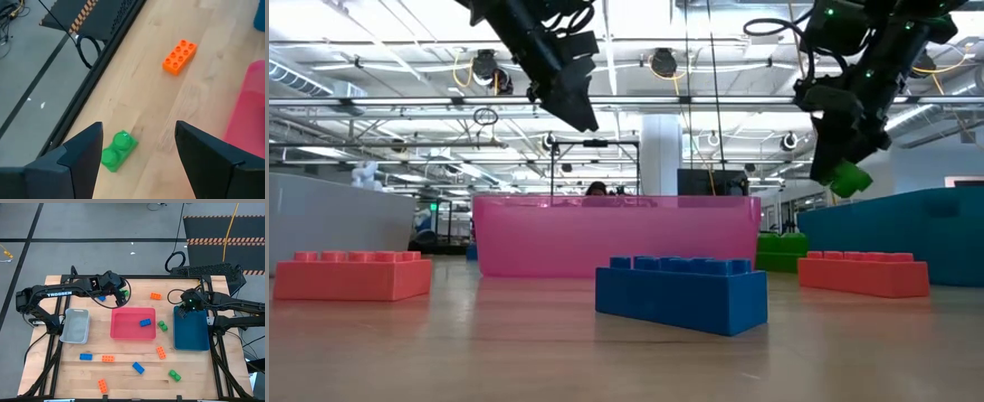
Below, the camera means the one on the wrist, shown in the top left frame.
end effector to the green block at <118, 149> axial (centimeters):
13.9
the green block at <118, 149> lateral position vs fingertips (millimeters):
17 left
